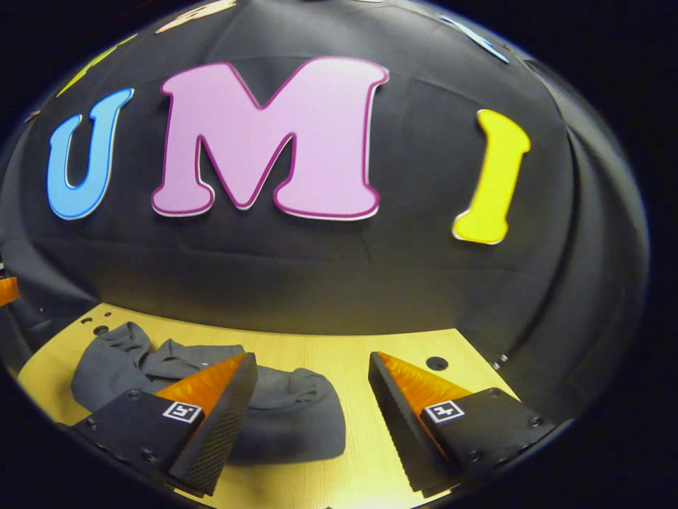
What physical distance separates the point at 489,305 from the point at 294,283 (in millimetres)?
526

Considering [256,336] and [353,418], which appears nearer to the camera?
[353,418]

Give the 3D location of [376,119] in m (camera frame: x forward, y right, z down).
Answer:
(0.269, 0.061, -0.220)

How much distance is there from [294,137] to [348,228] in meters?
0.174

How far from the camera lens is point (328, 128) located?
0.871 ft

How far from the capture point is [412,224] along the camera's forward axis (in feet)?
1.180

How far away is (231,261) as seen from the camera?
34.9cm

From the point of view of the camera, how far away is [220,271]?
35.7cm

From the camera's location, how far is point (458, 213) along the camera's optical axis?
1.180ft

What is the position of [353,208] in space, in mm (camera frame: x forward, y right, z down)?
(327, 22, -76)

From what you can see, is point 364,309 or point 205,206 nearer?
point 205,206

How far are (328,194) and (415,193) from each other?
5.46 inches

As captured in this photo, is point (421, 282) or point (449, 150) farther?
point (421, 282)

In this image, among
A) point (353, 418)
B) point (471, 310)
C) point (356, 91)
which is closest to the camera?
point (356, 91)

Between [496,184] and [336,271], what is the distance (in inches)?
14.45

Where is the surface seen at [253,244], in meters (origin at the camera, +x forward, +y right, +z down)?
(0.338, -0.133, -0.019)

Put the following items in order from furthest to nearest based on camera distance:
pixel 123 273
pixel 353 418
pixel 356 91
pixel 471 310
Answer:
1. pixel 471 310
2. pixel 123 273
3. pixel 353 418
4. pixel 356 91

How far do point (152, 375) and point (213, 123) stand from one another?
502 millimetres

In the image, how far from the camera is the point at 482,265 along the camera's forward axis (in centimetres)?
43.6

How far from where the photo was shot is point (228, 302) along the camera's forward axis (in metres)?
0.403

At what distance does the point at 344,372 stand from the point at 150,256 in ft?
1.501

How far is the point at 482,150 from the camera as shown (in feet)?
0.993

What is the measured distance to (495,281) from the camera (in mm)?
474
